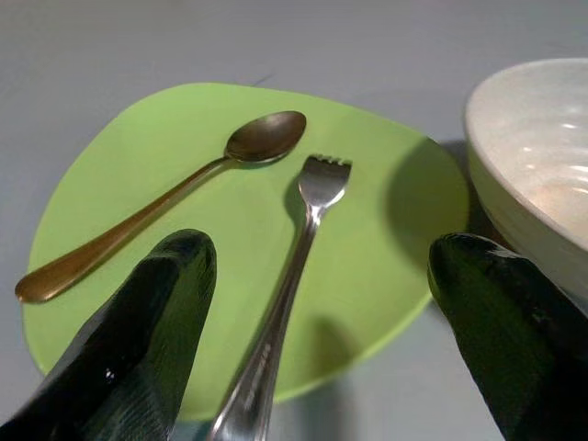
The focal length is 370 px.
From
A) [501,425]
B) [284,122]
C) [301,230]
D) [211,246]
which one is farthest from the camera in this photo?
[284,122]

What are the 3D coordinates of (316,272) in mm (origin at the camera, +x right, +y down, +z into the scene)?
(10, 25, 164)

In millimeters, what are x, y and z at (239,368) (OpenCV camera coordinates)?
(-19, 56, 135)

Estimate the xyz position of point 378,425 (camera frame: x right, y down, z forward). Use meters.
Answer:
(0.030, 0.072, 0.127)

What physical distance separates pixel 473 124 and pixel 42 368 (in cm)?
19.2

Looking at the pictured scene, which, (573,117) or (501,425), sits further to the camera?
(573,117)

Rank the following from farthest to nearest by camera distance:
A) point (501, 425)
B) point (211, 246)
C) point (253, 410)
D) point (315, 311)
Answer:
point (315, 311)
point (253, 410)
point (211, 246)
point (501, 425)

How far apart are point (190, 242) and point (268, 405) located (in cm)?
7.1

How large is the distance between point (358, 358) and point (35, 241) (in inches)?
6.11

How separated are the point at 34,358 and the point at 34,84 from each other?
231mm

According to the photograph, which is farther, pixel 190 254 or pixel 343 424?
pixel 343 424

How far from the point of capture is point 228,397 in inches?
5.05

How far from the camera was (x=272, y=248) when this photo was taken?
174 mm

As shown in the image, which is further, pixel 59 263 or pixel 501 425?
pixel 59 263

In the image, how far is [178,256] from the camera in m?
0.08

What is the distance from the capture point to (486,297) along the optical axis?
7.6 cm

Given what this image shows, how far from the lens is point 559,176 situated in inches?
7.31

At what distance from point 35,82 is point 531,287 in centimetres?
33.8

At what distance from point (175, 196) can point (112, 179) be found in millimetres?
40

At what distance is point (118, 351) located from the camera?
0.06 m

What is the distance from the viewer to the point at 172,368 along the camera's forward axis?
7.3 centimetres

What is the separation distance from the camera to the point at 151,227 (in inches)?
7.34

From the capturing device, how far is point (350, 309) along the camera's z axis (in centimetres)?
15.2
